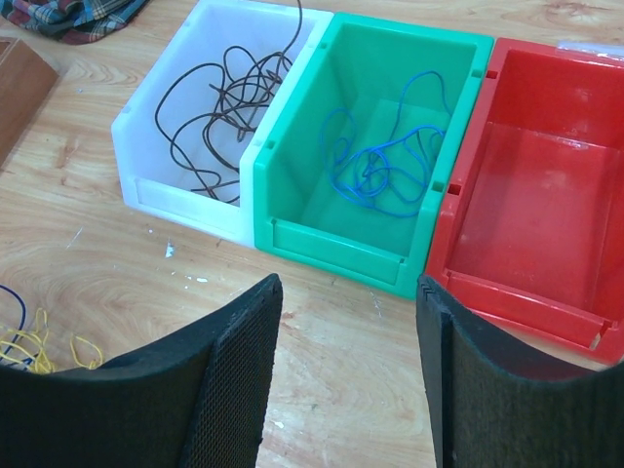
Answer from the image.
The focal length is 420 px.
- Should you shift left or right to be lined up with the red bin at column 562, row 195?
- Right, judging by the image.
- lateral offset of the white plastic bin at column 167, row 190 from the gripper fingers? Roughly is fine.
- Estimate: 0.14 m left.
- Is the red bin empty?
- Yes, it looks empty.
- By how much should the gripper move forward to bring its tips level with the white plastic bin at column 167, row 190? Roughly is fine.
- Roughly 0.14 m ahead of the tips.
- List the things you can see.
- A white bin, a green bin, a red bin, dark, blue and yellow cords, some plaid fabric, a brown object at the left edge, and my black gripper fingers.
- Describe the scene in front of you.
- Three open plastic bins, white, green and red, stand side by side on a light wood-grain surface. A dark cord lies in the white bin and a blue cord in the green one, while yellow and dark blue cords lie loose at the lower left. Plaid fabric and a brown object are at the upper left, and my two black gripper fingers reach in from the bottom.
